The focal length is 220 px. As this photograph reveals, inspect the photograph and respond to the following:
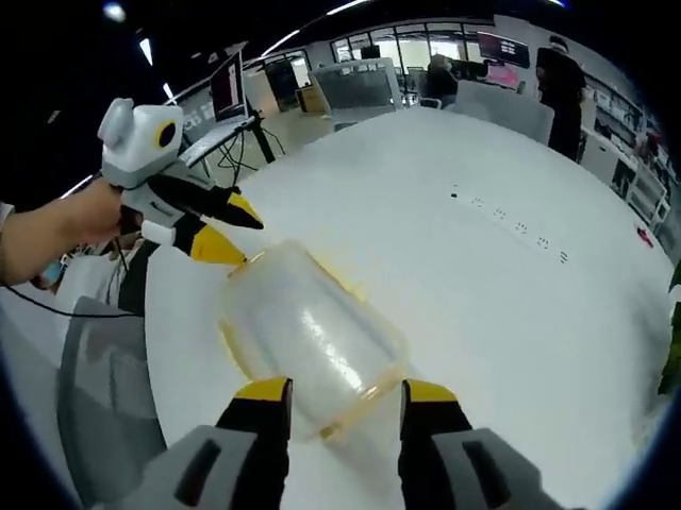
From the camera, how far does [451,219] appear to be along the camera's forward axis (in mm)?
291

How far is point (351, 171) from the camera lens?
43.1cm

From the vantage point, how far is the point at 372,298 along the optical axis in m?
0.247

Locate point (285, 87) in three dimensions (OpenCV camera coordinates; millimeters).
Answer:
(-1158, -3810, 3389)

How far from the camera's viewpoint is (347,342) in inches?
8.75

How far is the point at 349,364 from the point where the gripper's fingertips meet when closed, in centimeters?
8.8

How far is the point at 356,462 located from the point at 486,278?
0.782 feet

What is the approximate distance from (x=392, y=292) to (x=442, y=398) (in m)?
0.168

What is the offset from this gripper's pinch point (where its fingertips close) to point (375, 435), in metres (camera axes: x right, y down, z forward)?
(0.019, 0.091, 0.032)

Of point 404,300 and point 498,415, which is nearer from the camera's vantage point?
point 498,415

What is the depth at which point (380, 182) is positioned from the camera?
38.3cm

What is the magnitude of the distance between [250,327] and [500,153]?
2.058 ft

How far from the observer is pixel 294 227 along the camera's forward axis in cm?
35.5

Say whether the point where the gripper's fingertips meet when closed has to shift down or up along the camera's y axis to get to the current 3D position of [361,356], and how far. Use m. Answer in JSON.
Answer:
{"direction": "down", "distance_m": 0.029}

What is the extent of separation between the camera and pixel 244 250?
1.159 feet

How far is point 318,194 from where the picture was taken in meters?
0.401

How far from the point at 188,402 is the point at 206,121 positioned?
5.423m

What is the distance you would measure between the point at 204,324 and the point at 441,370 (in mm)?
308

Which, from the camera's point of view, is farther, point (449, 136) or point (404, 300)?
point (449, 136)

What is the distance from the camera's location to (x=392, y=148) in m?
0.470

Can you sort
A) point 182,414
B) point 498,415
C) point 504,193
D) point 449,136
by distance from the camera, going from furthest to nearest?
point 449,136 → point 504,193 → point 182,414 → point 498,415

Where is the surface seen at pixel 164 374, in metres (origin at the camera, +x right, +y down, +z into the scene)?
(-0.272, 0.159, 0.237)

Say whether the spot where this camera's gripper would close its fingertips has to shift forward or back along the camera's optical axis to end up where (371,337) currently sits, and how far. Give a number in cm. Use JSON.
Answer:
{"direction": "forward", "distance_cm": 9.3}

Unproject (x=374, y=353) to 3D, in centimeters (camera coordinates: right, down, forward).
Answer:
(3.2, 8.1, 20.9)

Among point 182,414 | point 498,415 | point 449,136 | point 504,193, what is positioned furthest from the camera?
point 449,136

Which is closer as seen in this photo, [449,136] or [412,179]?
[412,179]

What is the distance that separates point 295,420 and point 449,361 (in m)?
0.160
